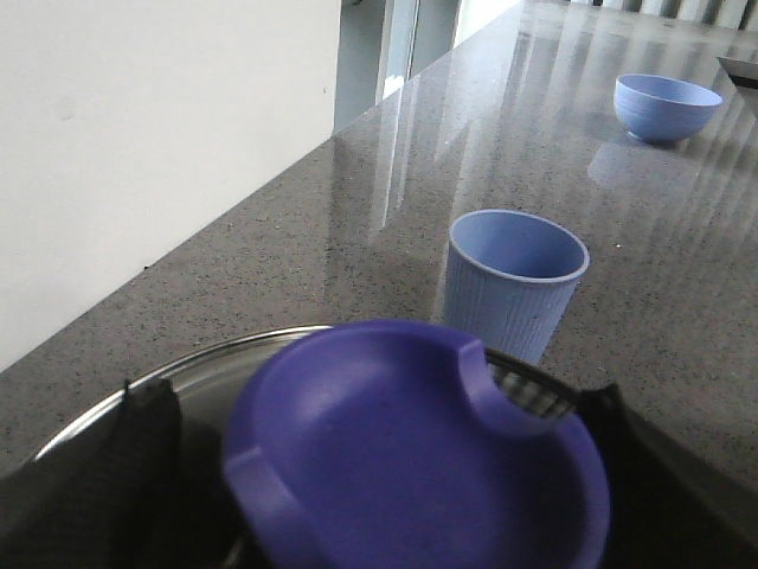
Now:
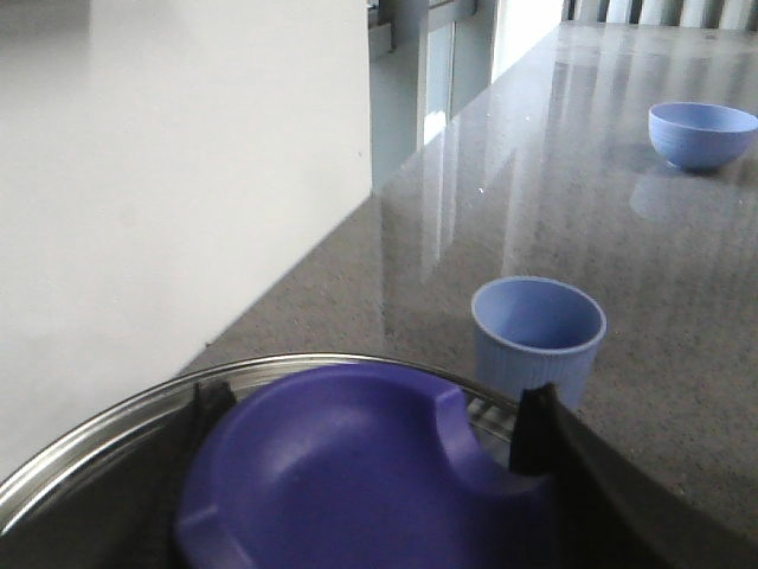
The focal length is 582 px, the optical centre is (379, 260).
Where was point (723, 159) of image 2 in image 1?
[684, 132]
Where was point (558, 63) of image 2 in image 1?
[522, 33]
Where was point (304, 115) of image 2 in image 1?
[268, 32]
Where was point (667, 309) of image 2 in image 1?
[628, 266]
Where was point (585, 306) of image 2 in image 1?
[566, 241]
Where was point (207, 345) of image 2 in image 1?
[145, 267]
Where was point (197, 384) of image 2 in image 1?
moved
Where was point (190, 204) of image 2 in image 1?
[136, 105]
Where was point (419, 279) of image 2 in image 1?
[381, 220]
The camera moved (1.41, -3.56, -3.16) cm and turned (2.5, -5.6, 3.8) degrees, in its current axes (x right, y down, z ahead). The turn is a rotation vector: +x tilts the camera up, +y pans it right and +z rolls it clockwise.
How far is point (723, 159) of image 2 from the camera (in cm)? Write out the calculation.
In image 1: (684, 132)
Lens distortion: small
With the camera's turn undone = (684, 132) rotated by (-2.5, 5.6, -3.8) degrees = (748, 129)
Shift in y = 129 - 159 = -30 px
Pixels from centre = 129 - 260 = -131 px
Depth = (focal length × move down - pixels from centre × move ahead) / shift = (582 × (-3.56) - (-131) × (-3.16)) / (-30) = (-2071.92 - 413.96) / (-30) = -2485.88 / (-30) = 82.9 cm
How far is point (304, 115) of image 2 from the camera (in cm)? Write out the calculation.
In image 1: (268, 32)
Lens distortion: small
With the camera's turn undone = (268, 32) rotated by (-2.5, 5.6, -3.8) degrees = (314, 70)
Shift in y = 70 - 115 = -45 px
Pixels from centre = 70 - 260 = -190 px
Depth = (focal length × move down - pixels from centre × move ahead) / shift = (582 × (-3.56) - (-190) × (-3.16)) / (-45) = (-2071.92 - 600.4) / (-45) = -2672.32 / (-45) = 59.4 cm
